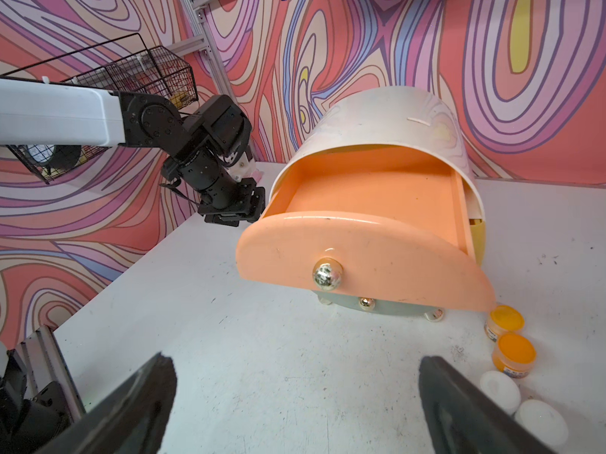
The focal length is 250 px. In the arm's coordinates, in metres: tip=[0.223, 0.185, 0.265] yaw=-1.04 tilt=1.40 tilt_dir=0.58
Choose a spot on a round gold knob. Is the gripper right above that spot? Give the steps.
Round gold knob: at (327, 268)
Going straight down, the gripper lands: below the image
Error right in the image ~ 0.007 m
Error up in the image ~ 0.089 m
Image right, in the arm's axes = (cos(yaw), sin(yaw)) = (cos(-1.04), sin(-1.04)) = (0.506, -0.862)
Image up, in the arm's axes = (-sin(yaw), cos(yaw)) = (0.862, 0.506)
Move = error right * image right + error up * image up = 0.007 * (0.506, -0.862) + 0.089 * (0.862, 0.506) = (0.080, 0.039) m
New position = tip + move = (0.223, 0.185) + (0.080, 0.039) = (0.303, 0.224) m
Length of the move = sqrt(0.080**2 + 0.039**2) = 0.089 m
Lined up (within 0.02 m)? 0.089 >= 0.02, so no
